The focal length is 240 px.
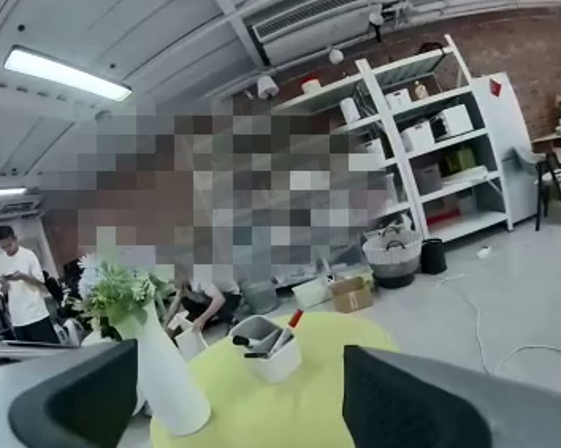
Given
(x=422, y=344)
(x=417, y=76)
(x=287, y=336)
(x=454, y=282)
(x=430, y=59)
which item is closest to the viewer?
(x=287, y=336)

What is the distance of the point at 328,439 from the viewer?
25.3cm

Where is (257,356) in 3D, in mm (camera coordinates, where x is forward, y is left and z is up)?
(379, 34, -231)

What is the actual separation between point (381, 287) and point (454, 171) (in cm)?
152.9

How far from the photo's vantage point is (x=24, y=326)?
45.75 inches

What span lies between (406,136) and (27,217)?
6778mm

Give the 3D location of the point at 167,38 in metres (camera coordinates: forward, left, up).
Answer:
(1.789, 1.013, 1.811)

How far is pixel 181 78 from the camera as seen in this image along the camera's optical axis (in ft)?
8.053

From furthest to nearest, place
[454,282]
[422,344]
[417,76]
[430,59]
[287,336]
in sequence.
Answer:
1. [417,76]
2. [430,59]
3. [454,282]
4. [422,344]
5. [287,336]

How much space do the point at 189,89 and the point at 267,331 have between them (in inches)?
127.38

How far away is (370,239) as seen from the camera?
80.74 inches

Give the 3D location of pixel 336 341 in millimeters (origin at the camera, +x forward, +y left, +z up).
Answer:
(481, -126, -248)

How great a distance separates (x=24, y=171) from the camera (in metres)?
2.412

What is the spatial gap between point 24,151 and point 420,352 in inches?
180.39

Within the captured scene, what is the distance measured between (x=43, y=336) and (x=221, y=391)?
6.939 feet

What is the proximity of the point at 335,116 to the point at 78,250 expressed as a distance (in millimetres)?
4977

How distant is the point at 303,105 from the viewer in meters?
2.266

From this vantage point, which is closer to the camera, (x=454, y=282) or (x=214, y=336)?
(x=454, y=282)

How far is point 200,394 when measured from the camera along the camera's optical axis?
13.37 inches

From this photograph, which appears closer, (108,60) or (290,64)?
(108,60)

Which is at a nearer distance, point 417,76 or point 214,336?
point 214,336

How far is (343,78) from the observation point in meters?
2.589

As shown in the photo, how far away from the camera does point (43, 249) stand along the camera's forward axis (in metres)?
3.609
